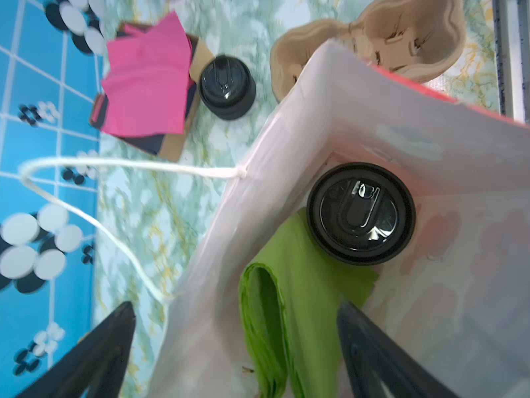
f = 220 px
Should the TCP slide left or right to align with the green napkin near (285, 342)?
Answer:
right
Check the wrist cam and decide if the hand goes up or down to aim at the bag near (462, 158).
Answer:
up
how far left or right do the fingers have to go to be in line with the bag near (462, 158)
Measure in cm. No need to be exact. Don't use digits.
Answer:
right: thirteen centimetres
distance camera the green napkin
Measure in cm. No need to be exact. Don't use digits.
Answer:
twelve centimetres
